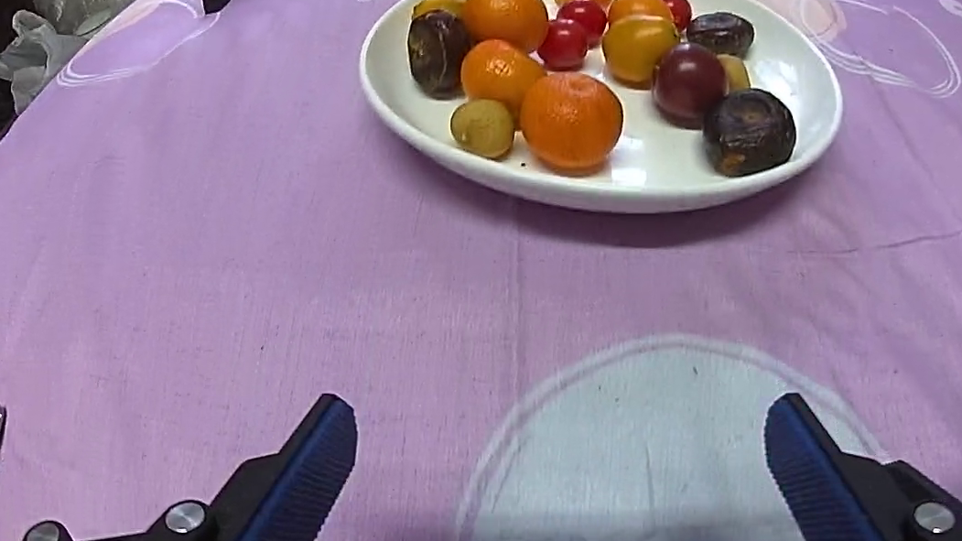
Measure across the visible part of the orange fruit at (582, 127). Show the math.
Physical span ≈ 4.2 cm
Opposite edges: (525, 98), (615, 144)
Apparent span = sqrt((615 - 525)^2 + (144 - 98)^2) = 101 px
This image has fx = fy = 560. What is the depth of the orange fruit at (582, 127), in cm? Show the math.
Depth = focal length * physical span / apparent span = 560 * 4.2 / 101 = 23.3 cm
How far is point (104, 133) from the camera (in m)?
0.268
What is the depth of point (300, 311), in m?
0.202
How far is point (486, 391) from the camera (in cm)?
18.6
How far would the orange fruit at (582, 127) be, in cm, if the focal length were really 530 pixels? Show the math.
Depth = focal length * physical span / apparent span = 530 * 4.2 / 101 = 22.0 cm
